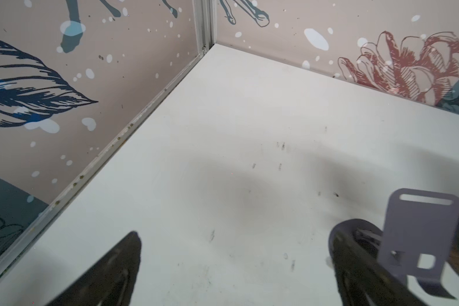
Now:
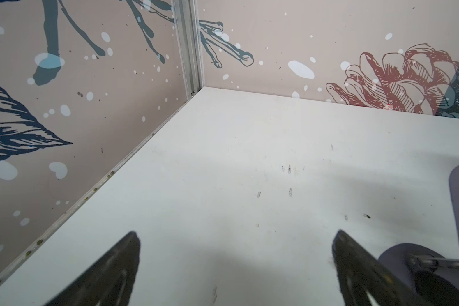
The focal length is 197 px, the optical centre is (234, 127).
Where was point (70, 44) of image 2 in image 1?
[89, 9]
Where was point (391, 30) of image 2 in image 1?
[423, 11]
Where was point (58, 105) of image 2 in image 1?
[84, 69]
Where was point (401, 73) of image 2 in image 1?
[417, 59]
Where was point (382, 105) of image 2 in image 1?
[388, 87]
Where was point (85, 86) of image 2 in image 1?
[104, 49]
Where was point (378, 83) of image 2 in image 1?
[390, 65]
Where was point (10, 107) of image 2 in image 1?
[46, 75]
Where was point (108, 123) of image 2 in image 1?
[126, 82]
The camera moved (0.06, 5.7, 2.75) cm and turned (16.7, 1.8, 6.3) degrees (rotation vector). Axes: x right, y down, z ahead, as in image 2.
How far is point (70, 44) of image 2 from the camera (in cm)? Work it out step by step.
Same point in image 1: (89, 9)
Lens distortion: small, but non-square pixels can throw off triangulation
Depth by eye ≈ 26.1 cm
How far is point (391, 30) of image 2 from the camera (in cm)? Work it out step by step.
Same point in image 1: (423, 11)
Lens distortion: small, but non-square pixels can throw off triangulation
Depth by eye ≈ 37.3 cm
